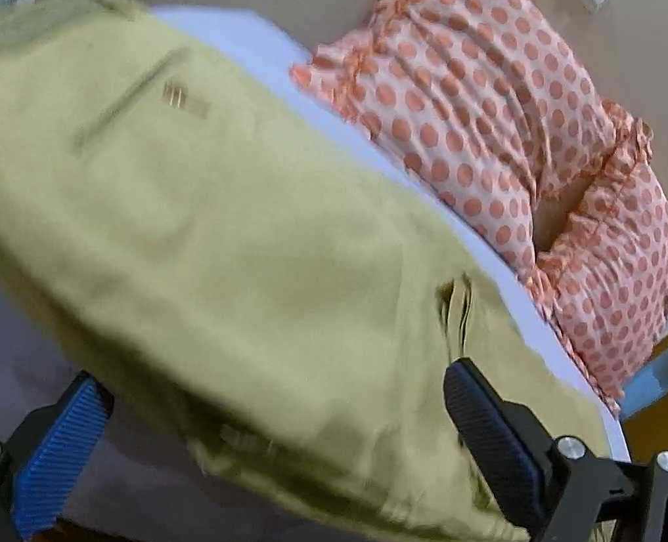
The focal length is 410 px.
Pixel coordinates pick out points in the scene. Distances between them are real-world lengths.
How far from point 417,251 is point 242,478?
21.2 cm

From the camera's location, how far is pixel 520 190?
22.33 inches

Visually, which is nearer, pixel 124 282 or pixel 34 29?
pixel 124 282

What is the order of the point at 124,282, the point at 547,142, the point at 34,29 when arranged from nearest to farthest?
1. the point at 124,282
2. the point at 34,29
3. the point at 547,142

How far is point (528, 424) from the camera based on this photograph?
80 millimetres

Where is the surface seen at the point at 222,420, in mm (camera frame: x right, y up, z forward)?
(-29, -41, 101)

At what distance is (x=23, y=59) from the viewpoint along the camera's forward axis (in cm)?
10.6

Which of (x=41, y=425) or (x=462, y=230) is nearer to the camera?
(x=41, y=425)

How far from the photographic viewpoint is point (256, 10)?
556 millimetres

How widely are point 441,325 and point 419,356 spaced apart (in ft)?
0.18

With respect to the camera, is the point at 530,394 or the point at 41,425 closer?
the point at 41,425

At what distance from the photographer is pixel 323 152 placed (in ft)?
0.83

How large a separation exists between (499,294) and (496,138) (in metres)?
0.28

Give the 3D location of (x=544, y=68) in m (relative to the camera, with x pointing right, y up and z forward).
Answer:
(0.334, 0.302, 0.504)

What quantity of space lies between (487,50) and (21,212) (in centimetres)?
58.6

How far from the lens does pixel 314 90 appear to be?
1.341 ft

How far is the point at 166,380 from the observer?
89 millimetres

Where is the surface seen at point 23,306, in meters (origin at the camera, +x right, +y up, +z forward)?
(-0.082, -0.011, 0.084)

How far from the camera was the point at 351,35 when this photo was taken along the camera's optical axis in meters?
0.51

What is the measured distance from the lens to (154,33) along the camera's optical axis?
0.18 metres

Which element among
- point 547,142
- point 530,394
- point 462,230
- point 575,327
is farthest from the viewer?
point 575,327

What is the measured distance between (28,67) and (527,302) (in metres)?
0.61

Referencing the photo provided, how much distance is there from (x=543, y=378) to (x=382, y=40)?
0.44m
